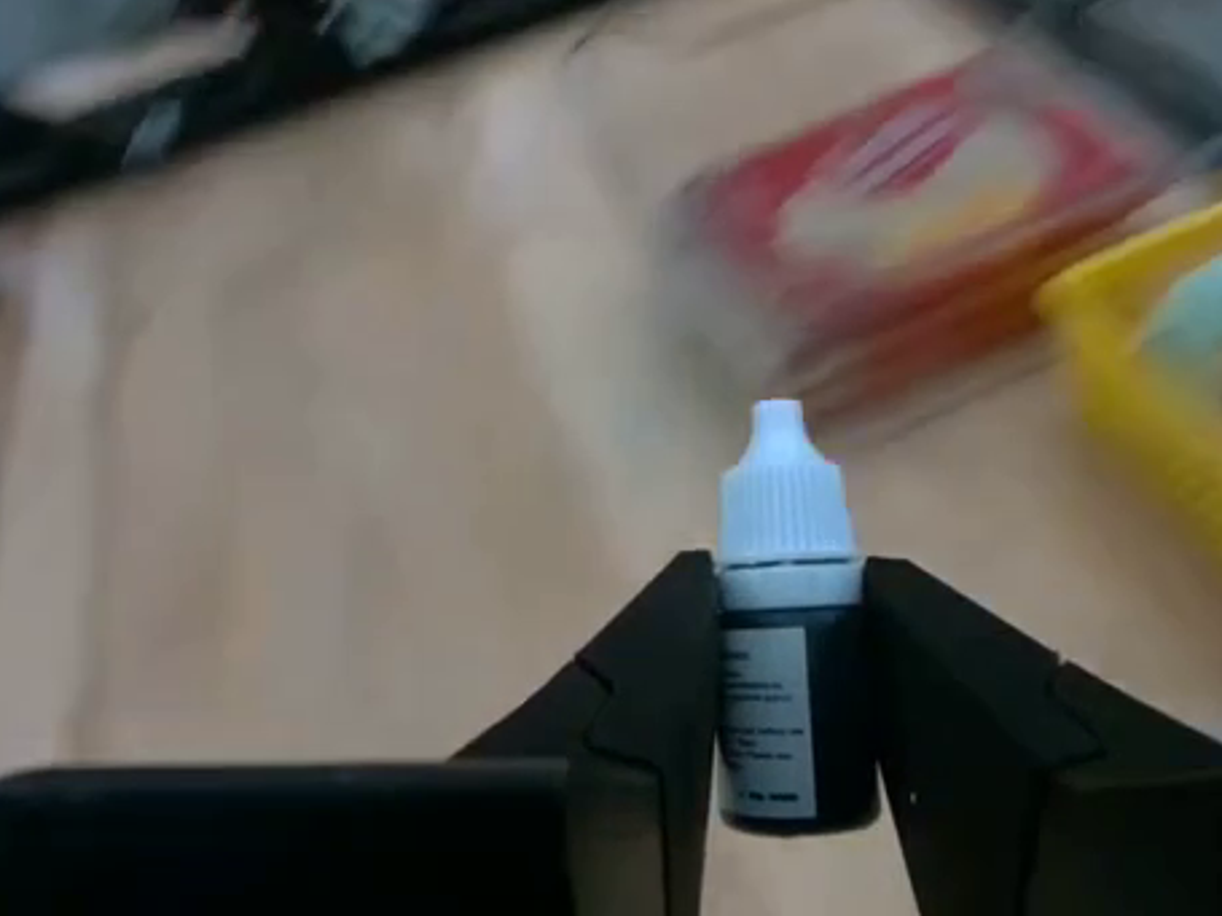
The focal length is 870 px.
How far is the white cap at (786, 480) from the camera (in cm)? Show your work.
Physical span ≈ 1.5 cm
Endpoints: (720, 486), (843, 476)
Apparent span = √((843 − 720)² + (486 − 476)²) = 123 px
Distance from the camera = focal length × physical span ÷ apparent span = 870 × 1.5 ÷ 123 = 10.6 cm
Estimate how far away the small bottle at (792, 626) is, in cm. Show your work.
Physical span ≈ 4.9 cm
Endpoints: (783, 400), (801, 832)
Apparent span = √((801 − 783)² + (832 − 400)²) = 432 px
Distance from the camera = focal length × physical span ÷ apparent span = 870 × 4.9 ÷ 432 = 9.9 cm
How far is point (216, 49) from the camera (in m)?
0.585
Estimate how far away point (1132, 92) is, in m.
0.408
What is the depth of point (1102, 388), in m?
0.283
